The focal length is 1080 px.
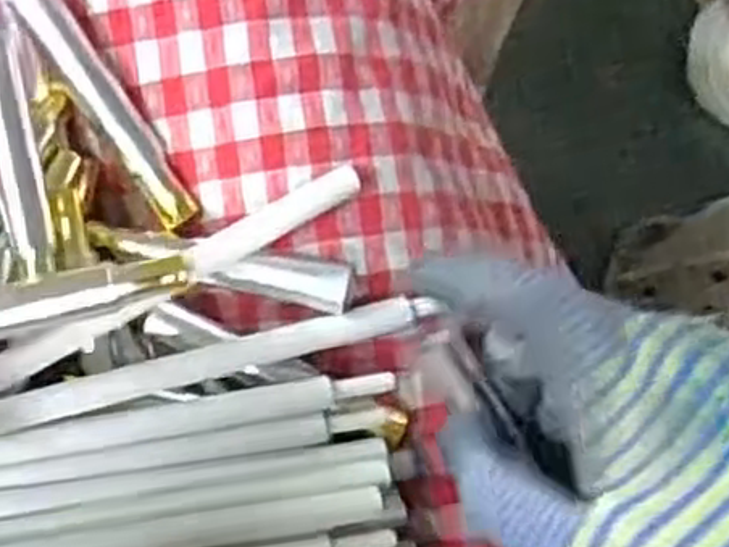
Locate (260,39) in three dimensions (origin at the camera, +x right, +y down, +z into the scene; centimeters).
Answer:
(-3.4, -7.3, 33.9)

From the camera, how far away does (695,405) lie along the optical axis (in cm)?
30.0

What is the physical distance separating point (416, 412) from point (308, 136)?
9.3 cm

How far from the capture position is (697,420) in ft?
0.977

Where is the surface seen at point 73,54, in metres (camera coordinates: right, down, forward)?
(-0.091, -0.068, 0.327)

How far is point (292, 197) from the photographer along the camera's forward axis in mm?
337

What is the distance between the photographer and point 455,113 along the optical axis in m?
0.395

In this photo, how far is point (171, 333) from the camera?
13.20 inches

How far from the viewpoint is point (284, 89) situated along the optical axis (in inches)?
13.39

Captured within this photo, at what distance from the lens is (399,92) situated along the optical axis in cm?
36.5

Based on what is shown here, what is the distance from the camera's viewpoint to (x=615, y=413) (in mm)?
296

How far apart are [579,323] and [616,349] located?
1.2 centimetres

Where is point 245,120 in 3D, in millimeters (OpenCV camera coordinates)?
(-38, -48, 338)

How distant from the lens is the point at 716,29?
2.630 feet
